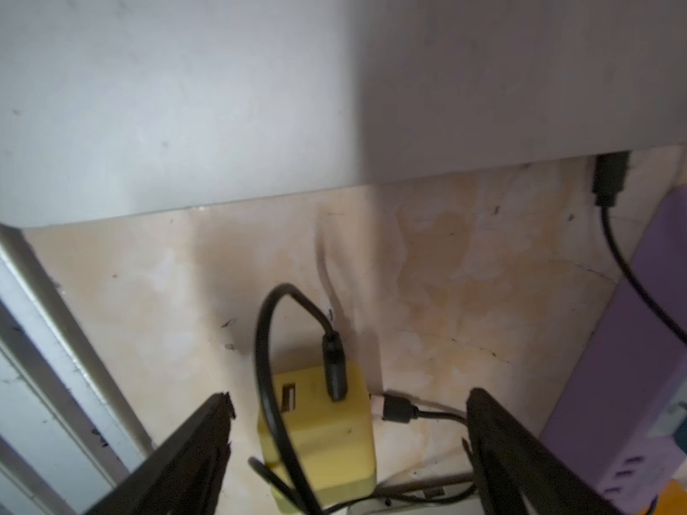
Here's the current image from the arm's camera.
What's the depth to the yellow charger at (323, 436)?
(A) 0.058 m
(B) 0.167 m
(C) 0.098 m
C
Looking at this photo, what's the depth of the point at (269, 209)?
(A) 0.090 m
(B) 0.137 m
A
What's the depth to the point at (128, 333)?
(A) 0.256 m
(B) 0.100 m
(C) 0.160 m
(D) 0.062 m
B
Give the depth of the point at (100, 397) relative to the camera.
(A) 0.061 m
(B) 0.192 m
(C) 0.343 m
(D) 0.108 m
D
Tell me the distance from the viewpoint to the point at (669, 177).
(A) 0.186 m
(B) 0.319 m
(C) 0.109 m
C
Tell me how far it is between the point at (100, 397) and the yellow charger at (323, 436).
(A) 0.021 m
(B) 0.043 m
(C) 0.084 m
C
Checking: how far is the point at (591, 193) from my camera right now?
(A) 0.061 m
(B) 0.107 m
B
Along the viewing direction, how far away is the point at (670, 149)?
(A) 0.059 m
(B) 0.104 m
B
